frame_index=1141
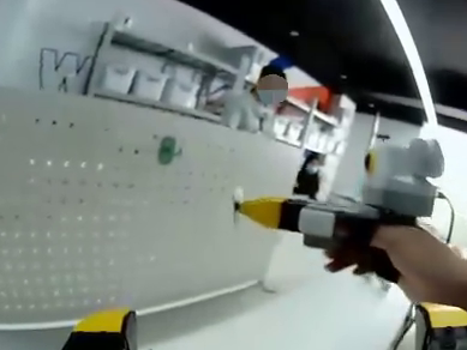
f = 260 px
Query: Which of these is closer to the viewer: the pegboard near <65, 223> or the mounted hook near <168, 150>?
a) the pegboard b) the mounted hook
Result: a
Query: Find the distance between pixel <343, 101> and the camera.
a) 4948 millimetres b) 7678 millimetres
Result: a
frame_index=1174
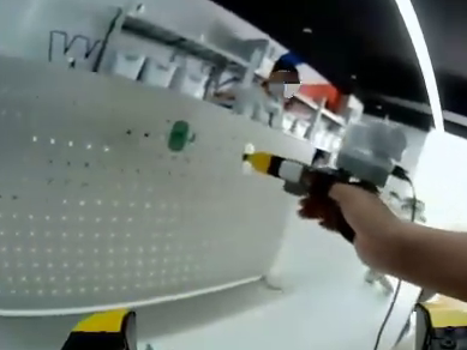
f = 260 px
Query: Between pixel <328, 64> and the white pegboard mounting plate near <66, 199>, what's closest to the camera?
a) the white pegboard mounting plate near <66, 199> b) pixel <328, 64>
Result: a
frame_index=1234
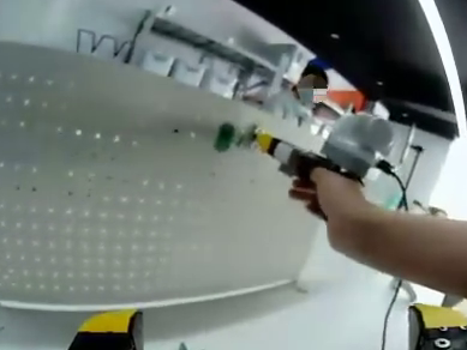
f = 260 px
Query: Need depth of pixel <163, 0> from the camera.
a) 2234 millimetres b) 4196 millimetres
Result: a
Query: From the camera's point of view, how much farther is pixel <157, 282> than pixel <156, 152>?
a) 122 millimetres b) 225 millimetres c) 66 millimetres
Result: c
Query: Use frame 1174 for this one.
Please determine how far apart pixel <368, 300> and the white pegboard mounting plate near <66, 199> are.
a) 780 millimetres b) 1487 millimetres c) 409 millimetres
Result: a
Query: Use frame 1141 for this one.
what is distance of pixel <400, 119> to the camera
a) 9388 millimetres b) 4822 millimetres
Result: b
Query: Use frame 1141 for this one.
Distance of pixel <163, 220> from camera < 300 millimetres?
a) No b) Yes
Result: a
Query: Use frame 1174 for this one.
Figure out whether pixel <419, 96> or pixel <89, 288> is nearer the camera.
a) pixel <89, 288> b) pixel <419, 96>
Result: a
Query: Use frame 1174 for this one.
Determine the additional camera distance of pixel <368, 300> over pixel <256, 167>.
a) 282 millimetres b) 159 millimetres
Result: a
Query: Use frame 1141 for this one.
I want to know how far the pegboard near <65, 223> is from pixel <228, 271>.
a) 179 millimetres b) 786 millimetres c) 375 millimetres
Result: c
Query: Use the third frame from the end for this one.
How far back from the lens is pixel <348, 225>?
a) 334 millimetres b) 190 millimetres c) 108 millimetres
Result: b
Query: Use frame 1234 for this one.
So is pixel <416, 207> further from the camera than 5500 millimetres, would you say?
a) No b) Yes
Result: a
